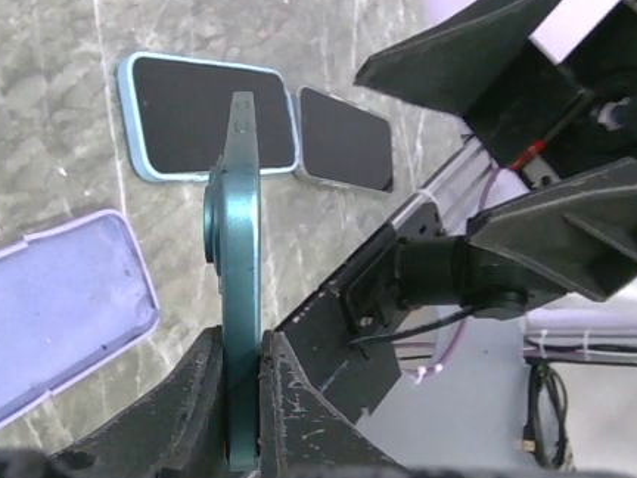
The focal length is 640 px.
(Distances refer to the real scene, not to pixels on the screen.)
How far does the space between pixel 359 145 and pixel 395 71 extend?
28.2cm

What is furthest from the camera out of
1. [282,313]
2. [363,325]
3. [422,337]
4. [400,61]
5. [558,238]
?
[422,337]

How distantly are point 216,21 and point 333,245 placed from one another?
0.655ft

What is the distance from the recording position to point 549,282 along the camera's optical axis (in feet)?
1.656

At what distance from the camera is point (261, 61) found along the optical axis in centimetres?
48.2

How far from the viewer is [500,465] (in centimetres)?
77.8

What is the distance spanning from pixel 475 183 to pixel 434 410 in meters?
0.289

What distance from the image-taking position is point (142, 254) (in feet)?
1.175

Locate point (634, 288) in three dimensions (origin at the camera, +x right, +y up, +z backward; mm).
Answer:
(250, -40, -521)

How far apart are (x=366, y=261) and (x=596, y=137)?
28.7 centimetres

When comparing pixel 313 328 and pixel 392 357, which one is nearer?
pixel 313 328

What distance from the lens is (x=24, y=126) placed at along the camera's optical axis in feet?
1.048

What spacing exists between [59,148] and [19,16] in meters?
0.069

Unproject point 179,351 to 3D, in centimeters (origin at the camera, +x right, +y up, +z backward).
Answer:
(-8.7, -7.0, -38.8)

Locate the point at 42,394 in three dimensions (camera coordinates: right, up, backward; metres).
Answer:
(-0.139, -0.078, -0.307)

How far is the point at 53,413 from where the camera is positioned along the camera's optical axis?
316 mm

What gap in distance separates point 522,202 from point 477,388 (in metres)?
0.556

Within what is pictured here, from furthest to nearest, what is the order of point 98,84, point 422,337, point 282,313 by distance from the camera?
point 422,337 → point 282,313 → point 98,84

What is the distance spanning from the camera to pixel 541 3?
28.8 cm

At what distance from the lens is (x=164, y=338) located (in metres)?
0.379

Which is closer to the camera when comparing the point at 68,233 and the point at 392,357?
the point at 68,233

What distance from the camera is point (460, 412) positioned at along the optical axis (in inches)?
27.50

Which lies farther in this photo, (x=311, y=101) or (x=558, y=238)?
(x=311, y=101)
